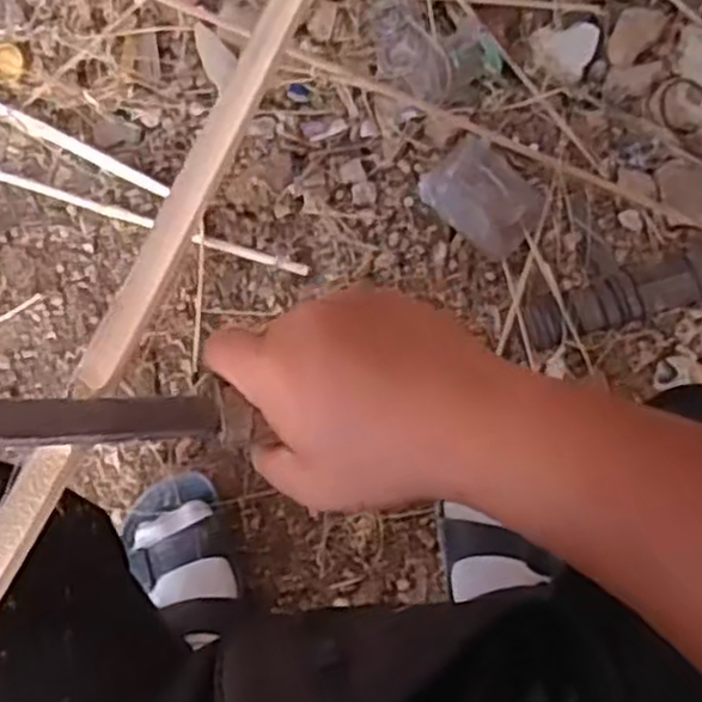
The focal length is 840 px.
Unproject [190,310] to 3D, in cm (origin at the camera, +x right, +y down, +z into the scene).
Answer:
(-16.3, -4.1, 84.7)

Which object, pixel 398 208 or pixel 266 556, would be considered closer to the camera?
pixel 266 556

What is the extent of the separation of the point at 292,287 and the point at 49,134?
1.033 ft

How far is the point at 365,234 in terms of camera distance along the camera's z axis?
875 mm

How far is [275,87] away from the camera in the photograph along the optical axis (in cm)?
92.3

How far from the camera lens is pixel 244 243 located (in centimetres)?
87.0

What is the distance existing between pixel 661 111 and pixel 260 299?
48.3cm

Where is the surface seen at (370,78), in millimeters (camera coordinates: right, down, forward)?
(21, -301, 920)

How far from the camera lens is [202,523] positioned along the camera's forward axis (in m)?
0.720

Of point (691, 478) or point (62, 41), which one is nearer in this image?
point (691, 478)

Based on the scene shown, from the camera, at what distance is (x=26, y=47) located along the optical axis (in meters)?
0.893

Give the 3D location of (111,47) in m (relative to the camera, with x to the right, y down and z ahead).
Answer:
(-0.264, -0.335, 0.911)

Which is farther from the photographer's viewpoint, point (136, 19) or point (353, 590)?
point (136, 19)

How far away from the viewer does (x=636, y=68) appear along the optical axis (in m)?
0.932

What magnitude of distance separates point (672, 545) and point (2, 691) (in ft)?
0.897

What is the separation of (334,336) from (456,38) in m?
0.697

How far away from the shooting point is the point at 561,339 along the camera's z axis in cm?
83.9

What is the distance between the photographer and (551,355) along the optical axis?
2.740ft

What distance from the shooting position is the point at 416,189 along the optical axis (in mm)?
889

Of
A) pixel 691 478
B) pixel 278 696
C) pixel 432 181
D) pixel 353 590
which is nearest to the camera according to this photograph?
pixel 691 478

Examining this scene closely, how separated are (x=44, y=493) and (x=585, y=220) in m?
0.675

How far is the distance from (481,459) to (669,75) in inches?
29.65

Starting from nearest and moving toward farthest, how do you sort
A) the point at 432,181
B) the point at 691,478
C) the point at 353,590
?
the point at 691,478 < the point at 353,590 < the point at 432,181
